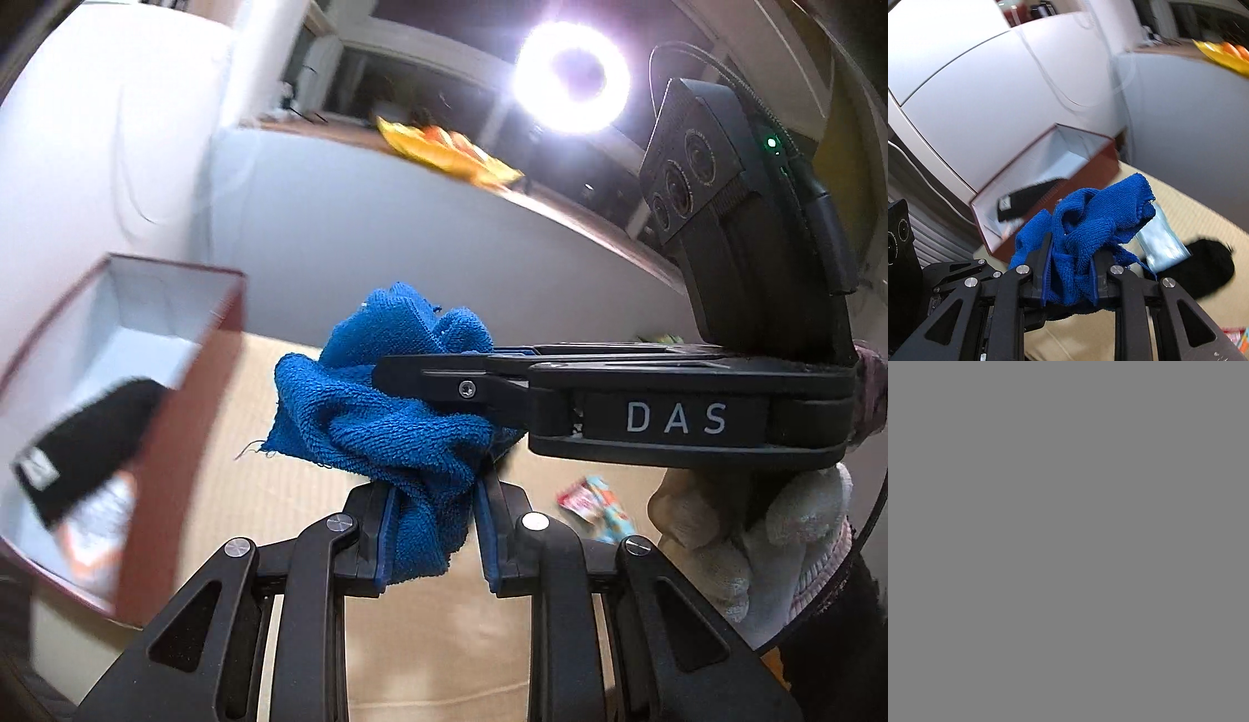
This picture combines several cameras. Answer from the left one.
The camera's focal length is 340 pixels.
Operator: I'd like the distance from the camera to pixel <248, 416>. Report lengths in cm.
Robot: 28.7 cm
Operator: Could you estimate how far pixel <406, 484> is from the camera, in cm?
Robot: 9.7 cm
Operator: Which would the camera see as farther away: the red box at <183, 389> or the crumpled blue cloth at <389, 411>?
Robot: the red box
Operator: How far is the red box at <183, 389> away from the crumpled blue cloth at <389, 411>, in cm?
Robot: 16.4 cm
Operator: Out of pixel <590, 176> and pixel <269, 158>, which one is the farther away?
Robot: pixel <590, 176>
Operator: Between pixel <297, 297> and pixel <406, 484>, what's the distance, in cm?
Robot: 67.2 cm
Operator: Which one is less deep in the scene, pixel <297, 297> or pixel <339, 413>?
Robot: pixel <339, 413>
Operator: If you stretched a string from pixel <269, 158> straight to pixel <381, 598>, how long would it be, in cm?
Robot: 66.1 cm
